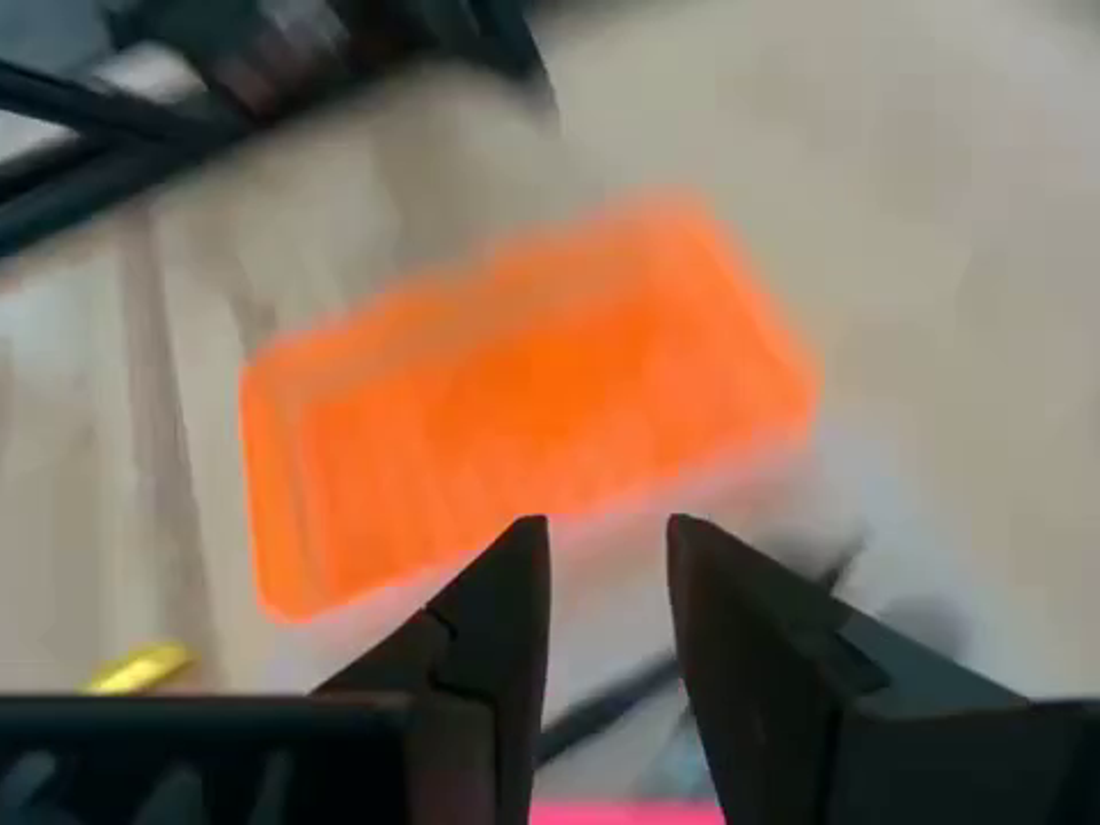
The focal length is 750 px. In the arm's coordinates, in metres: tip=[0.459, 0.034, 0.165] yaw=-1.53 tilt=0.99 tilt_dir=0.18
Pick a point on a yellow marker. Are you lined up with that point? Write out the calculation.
Yellow marker: at (131, 674)
Where the gripper would land, going straight down: (669, 752)
Gap right in the image ≈ -0.199 m
Gap up in the image ≈ 0.033 m
Image right, in the arm's axes = (cos(yaw), sin(yaw)) = (cos(-1.53), sin(-1.53)) = (0.041, -0.999)
Image up, in the arm's axes = (-sin(yaw), cos(yaw)) = (0.999, 0.041)
Move = gap right × image right + gap up × image up = -0.199 × (0.041, -0.999) + 0.033 × (0.999, 0.041) = (0.025, 0.200) m
Goal = tip + move = (0.459, 0.034) + (0.025, 0.200) = (0.484, 0.234) m
Distance to move = √(0.025² + 0.200²) = 0.202 m
Lined up (within 0.02 m)? 0.202 ≥ 0.02, so no
